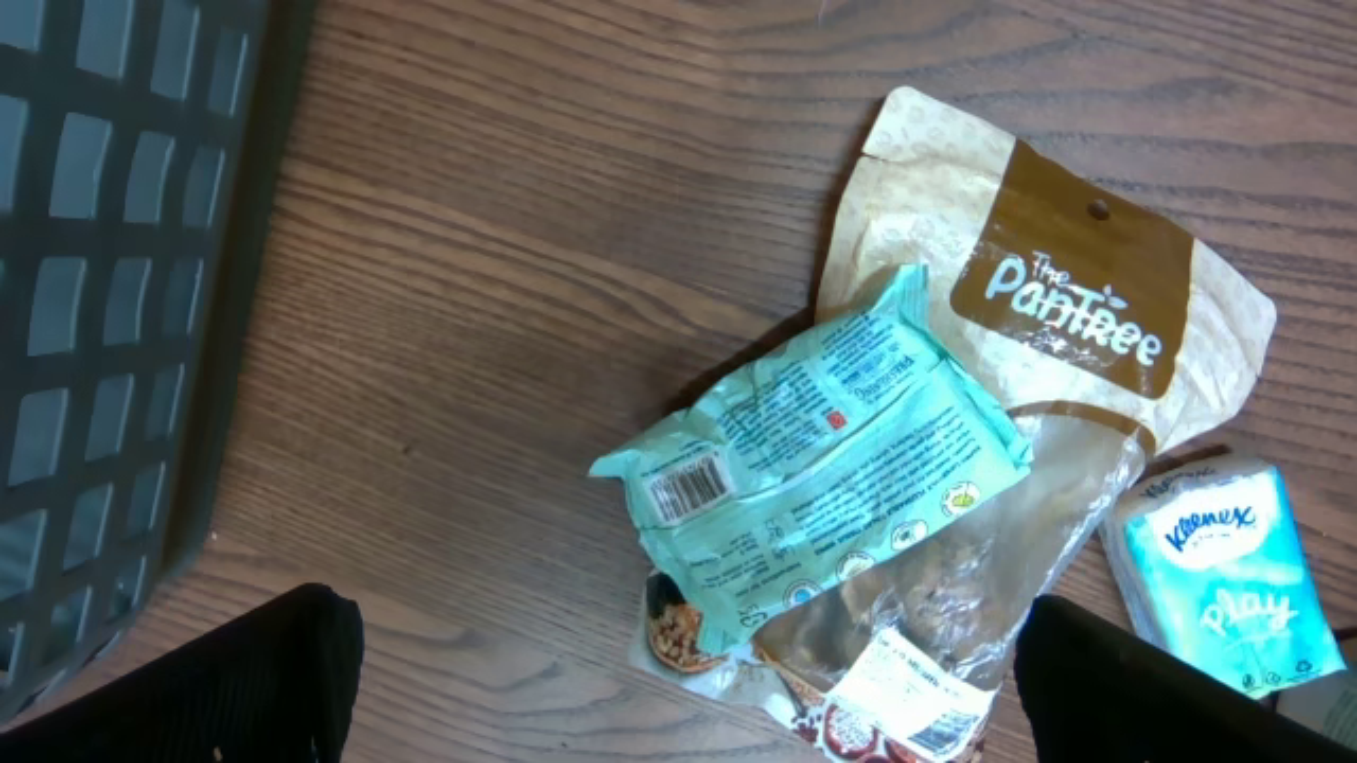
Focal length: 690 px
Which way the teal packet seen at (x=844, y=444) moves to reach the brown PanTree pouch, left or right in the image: right.
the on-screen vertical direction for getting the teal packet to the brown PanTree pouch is up
